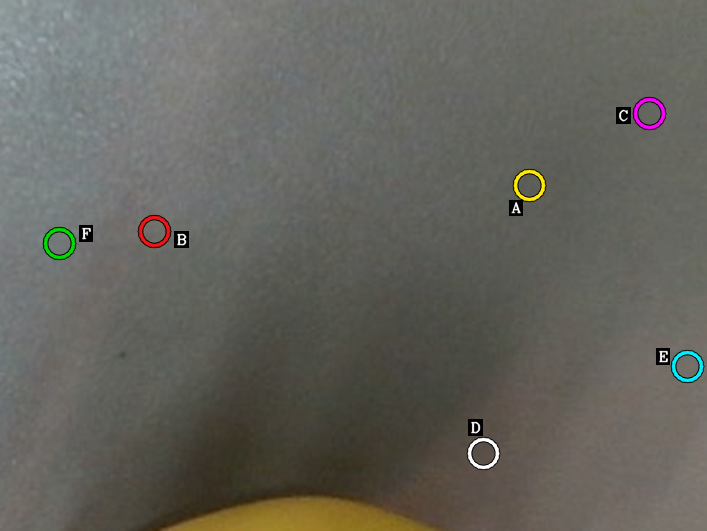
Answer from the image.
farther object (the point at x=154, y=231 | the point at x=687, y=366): point at x=687, y=366
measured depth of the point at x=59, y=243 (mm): 145
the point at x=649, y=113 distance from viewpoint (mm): 170
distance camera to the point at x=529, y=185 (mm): 164
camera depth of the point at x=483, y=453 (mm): 164
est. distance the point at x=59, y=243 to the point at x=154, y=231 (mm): 14
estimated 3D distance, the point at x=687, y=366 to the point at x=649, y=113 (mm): 42
